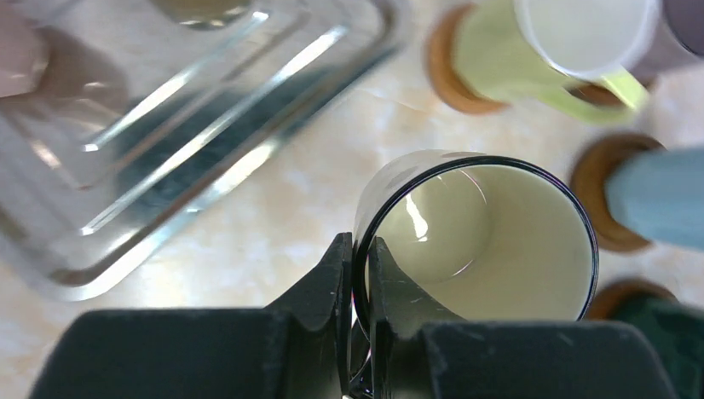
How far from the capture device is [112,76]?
272 mm

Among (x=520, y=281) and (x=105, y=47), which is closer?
(x=520, y=281)

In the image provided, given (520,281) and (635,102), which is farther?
(635,102)

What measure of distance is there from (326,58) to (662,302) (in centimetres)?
35.3

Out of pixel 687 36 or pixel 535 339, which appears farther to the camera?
pixel 687 36

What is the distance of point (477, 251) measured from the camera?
0.21 m

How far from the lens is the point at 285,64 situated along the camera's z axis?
0.945 ft

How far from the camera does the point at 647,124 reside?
0.34 m

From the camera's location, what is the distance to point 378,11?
0.29 m

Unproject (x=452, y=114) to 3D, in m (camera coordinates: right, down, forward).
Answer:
(0.085, -0.072, 0.309)

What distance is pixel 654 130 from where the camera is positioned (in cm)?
33.7

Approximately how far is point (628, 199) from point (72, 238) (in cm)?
43.3

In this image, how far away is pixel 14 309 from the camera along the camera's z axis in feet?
0.90

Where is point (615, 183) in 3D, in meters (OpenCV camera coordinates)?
(0.226, -0.014, 0.307)

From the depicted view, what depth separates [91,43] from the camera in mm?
269

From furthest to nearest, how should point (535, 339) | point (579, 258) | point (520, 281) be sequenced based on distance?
point (520, 281) > point (579, 258) > point (535, 339)

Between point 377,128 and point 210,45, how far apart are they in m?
0.14

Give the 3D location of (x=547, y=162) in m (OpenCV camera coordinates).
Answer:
(0.175, -0.033, 0.324)

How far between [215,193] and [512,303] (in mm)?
220

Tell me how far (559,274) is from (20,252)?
1.130 ft

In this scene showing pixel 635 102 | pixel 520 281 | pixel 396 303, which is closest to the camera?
pixel 396 303

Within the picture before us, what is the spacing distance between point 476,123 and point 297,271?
19.6cm

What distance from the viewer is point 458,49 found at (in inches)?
10.61
